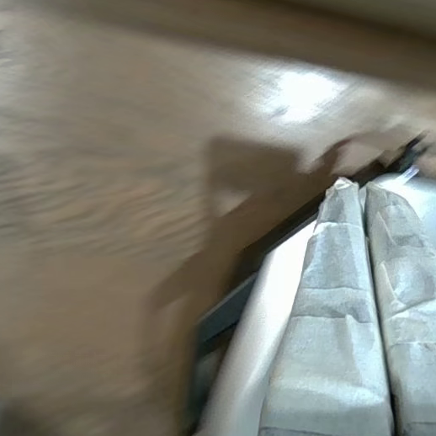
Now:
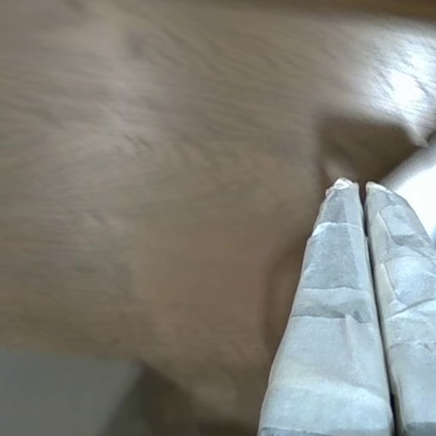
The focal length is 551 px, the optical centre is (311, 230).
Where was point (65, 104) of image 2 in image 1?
out of view
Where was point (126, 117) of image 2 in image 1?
out of view
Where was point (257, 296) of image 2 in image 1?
[131, 327]
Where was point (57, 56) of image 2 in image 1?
out of view
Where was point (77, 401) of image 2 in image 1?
out of view
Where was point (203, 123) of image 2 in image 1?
[71, 139]
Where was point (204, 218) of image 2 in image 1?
[71, 244]
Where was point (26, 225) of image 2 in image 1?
out of view
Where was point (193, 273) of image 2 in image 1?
[58, 304]
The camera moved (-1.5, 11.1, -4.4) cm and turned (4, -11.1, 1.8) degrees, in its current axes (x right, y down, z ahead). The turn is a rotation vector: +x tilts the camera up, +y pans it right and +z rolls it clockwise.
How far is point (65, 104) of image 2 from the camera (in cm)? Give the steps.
Same point in image 1: out of view, so can't triangulate
Estimated depth ≈ 88.9 cm
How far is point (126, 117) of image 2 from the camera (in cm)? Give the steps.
Same point in image 1: out of view, so can't triangulate
Estimated depth ≈ 89.9 cm
